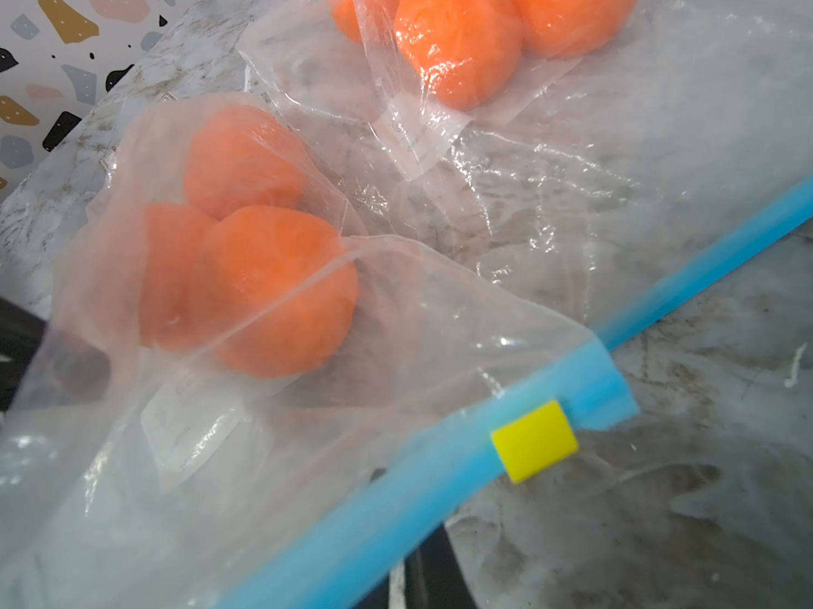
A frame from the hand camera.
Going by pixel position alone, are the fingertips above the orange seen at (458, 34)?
No.
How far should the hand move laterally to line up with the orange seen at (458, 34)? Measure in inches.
I'd say 1.1 in right.
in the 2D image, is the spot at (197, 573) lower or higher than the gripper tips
In the 2D image, the spot at (197, 573) appears lower than the gripper tips.
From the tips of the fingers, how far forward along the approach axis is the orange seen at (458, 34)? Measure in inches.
5.8 in from the fingertips.
